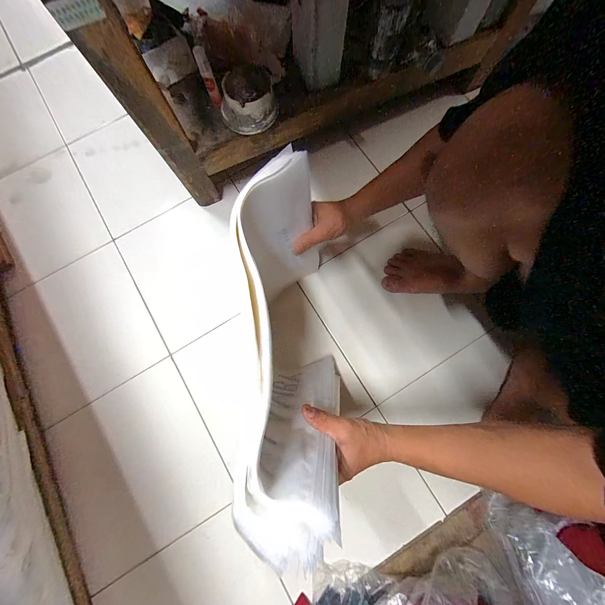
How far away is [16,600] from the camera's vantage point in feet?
1.270

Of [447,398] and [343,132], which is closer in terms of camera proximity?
[447,398]

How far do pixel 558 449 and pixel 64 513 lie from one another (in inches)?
28.79

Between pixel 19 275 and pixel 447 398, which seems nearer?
pixel 447 398

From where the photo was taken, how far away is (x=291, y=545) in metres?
0.199

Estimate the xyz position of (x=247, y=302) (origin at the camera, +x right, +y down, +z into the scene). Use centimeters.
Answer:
(-11.3, -0.1, 52.1)

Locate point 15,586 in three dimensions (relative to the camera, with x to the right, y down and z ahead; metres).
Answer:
(-0.441, 0.437, 0.391)

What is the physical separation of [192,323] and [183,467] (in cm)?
28.0

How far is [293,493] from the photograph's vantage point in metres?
0.214

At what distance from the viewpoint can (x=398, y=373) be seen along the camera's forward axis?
1.678 feet

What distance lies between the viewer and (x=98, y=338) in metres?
0.547

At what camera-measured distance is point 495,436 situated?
275 millimetres

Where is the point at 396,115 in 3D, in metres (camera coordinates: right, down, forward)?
(0.227, -0.454, 0.616)

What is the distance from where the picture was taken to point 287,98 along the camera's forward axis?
459 millimetres

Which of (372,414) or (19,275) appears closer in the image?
(372,414)

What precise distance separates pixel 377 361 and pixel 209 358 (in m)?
0.349

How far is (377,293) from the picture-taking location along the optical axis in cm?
53.6

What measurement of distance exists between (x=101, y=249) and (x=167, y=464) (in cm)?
48.0

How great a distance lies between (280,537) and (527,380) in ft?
1.648

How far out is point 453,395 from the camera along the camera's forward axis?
49.5 centimetres

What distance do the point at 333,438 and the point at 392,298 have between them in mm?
330
